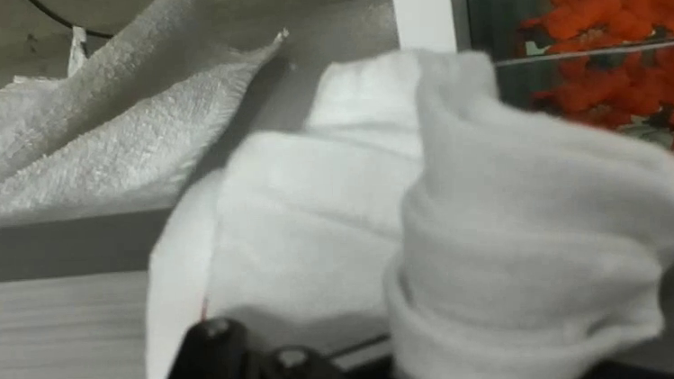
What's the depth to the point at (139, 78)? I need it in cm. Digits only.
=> 47.0
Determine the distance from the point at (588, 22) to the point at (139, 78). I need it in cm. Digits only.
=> 30.8
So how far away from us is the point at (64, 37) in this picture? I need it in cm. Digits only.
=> 116.1
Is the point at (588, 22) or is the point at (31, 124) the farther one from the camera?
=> point at (31, 124)
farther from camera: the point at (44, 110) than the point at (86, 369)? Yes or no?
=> Yes
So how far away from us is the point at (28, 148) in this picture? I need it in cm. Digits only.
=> 36.2
